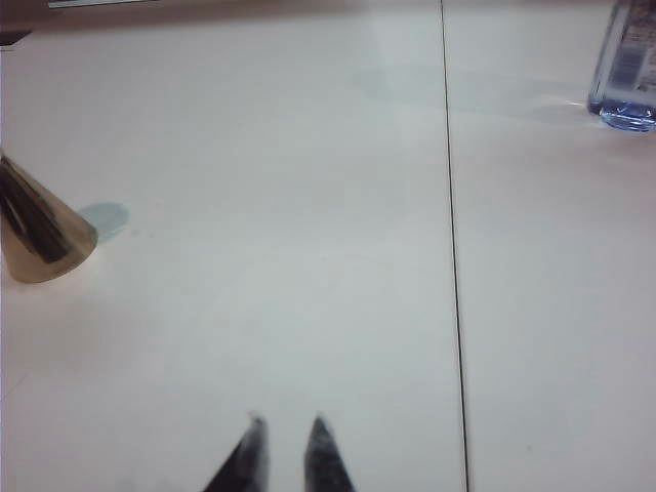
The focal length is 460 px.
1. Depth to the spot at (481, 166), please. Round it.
It's roughly 12 in from the lens.
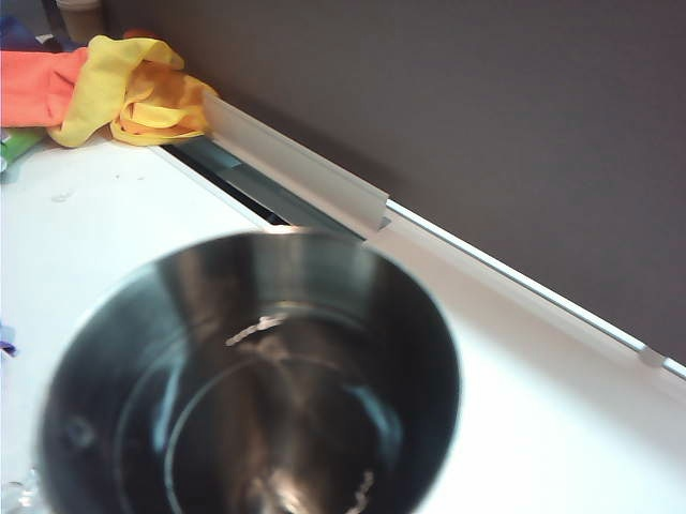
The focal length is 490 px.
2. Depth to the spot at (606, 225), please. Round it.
It's roughly 18 in from the lens.
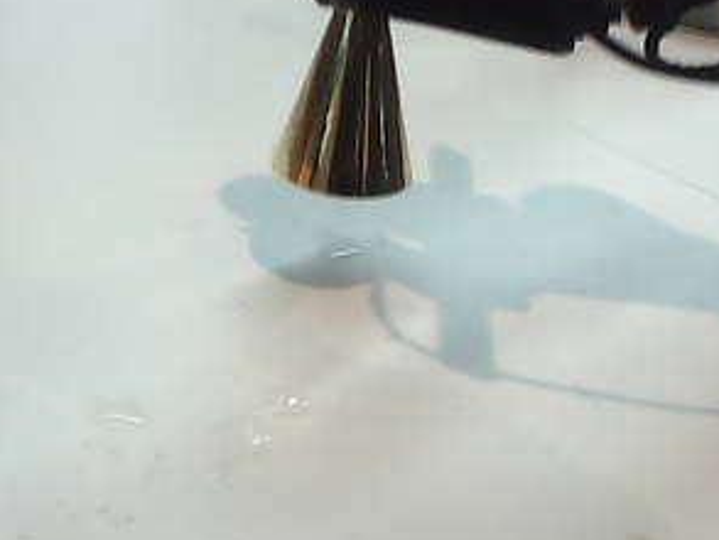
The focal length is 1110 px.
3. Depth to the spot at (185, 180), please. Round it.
It's roughly 18 in from the lens.
